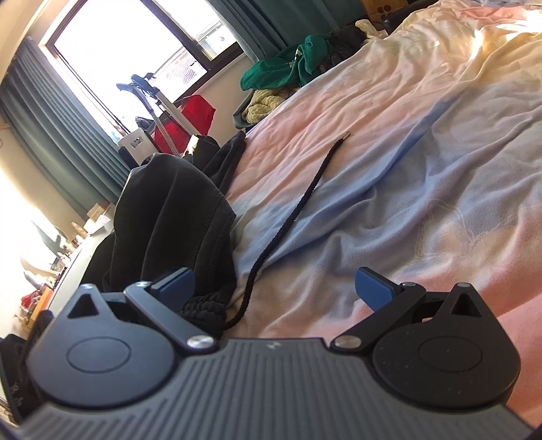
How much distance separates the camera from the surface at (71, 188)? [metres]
1.609
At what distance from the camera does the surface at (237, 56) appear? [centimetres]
151.4
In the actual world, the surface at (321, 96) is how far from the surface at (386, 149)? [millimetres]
283
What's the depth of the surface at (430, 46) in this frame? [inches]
14.7
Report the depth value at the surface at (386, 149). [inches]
11.0
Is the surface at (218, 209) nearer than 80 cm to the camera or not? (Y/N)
Y
